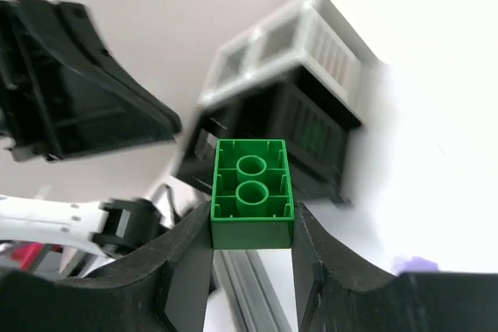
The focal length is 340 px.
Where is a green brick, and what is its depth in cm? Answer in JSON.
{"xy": [252, 209], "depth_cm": 13.8}
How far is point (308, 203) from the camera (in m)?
0.43
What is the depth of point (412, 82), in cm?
39.9
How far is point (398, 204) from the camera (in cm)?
34.0
